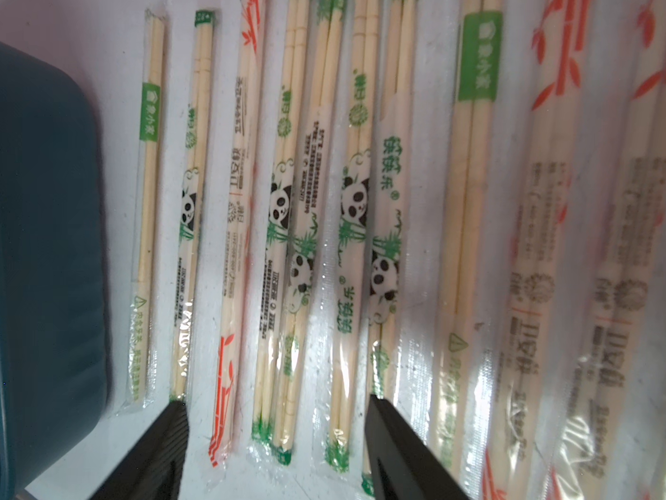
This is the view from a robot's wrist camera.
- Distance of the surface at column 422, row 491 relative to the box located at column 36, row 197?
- 7.2 in
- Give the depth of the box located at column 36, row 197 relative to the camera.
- 5.2 in
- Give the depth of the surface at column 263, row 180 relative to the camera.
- 5.9 in
